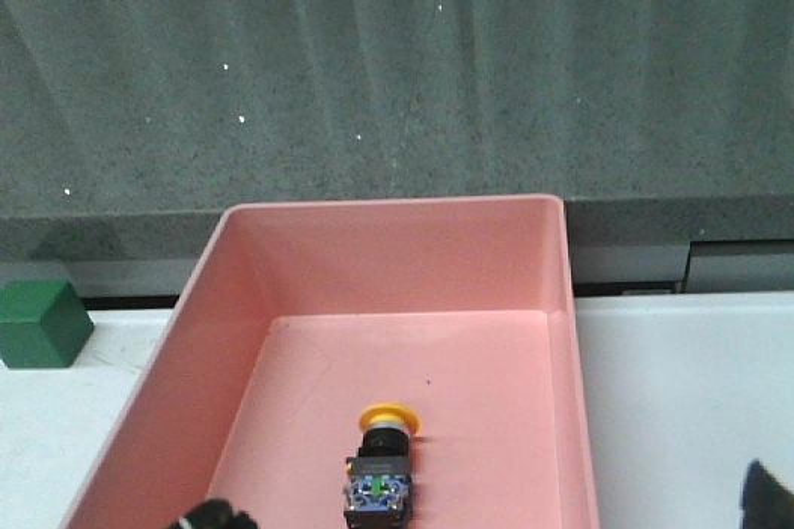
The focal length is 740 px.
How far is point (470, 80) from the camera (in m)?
0.698
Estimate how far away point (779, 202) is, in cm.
53.0
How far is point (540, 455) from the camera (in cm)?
47.5
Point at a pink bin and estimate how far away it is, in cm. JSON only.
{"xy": [323, 309], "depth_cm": 58.2}
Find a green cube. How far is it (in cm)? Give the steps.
Position in the image: (45, 323)
Opposite edges: (46, 281), (46, 366)
Size in the image = 366 − 281 = 85 px
True size ≈ 6.4 cm
Depth = focal length × true size ÷ size in the image = 740 × 6.4 ÷ 85 = 55.7 cm
